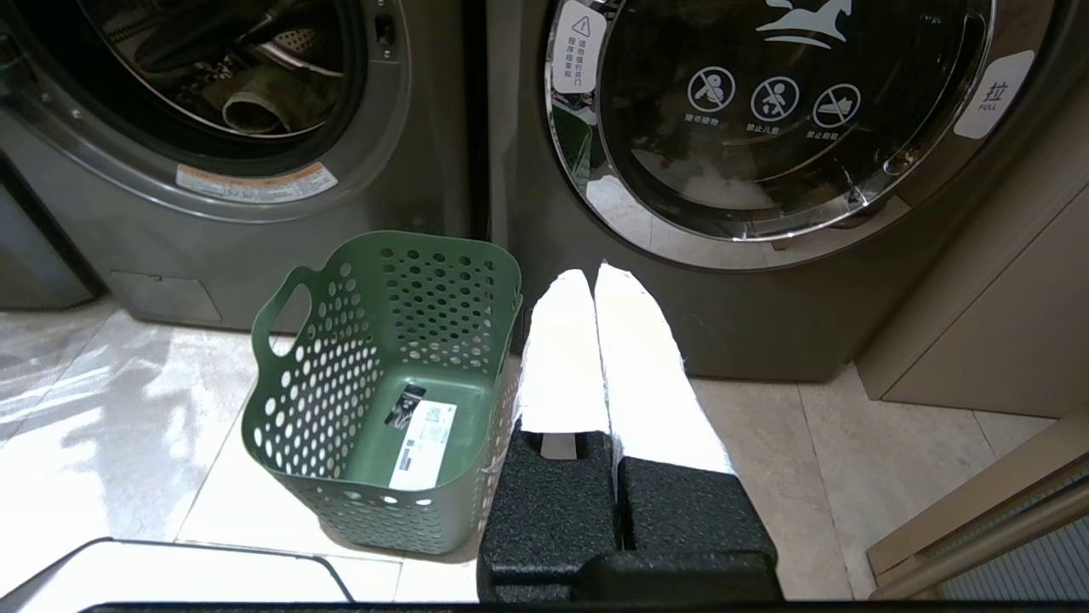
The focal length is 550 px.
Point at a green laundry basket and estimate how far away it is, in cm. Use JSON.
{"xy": [402, 339], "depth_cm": 97.3}
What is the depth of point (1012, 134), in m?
0.661
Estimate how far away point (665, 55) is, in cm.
61.4
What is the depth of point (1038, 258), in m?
0.763
